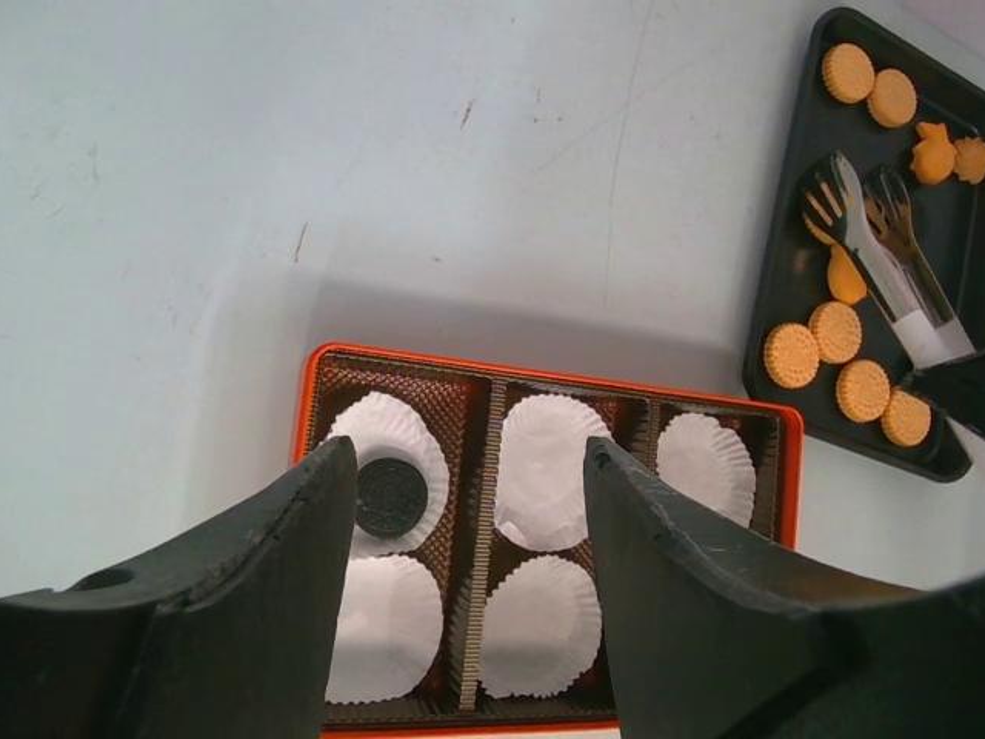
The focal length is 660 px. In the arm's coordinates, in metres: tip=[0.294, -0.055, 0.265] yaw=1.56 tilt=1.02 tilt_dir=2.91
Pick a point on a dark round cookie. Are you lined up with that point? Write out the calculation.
Dark round cookie: at (388, 508)
Going straight down, the gripper lands at: (329, 444)
Gap right in the image ≈ 0.031 m
Gap up in the image ≈ -0.037 m
Image right, in the arm's axes = (cos(yaw), sin(yaw)) = (cos(1.56), sin(1.56)) = (0.011, 1.000)
Image up, in the arm's axes = (-sin(yaw), cos(yaw)) = (-1.000, 0.011)
Move = gap right × image right + gap up × image up = 0.031 × (0.011, 1.000) + (-0.037) × (-1.000, 0.011) = (0.037, 0.031) m
Goal = tip + move = (0.294, -0.055) + (0.037, 0.031) = (0.331, -0.024) m
Length of the move = √(0.037² + 0.031²) = 0.048 m
Lined up (within 0.02 m)? 0.048 ≥ 0.02, so no
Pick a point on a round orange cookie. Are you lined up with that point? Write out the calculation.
Round orange cookie: at (791, 361)
Going straight down, the gripper lands at: (329, 444)
Gap right in the image ≈ 0.335 m
Gap up in the image ≈ 0.059 m
Image right, in the arm's axes = (cos(yaw), sin(yaw)) = (cos(1.56), sin(1.56)) = (0.011, 1.000)
Image up, in the arm's axes = (-sin(yaw), cos(yaw)) = (-1.000, 0.011)
Move = gap right × image right + gap up × image up = 0.335 × (0.011, 1.000) + 0.059 × (-1.000, 0.011) = (-0.055, 0.336) m
Goal = tip + move = (0.294, -0.055) + (-0.055, 0.336) = (0.239, 0.281) m
Length of the move = √((-0.055)² + 0.336²) = 0.340 m
Lined up (within 0.02 m)? 0.340 ≥ 0.02, so no
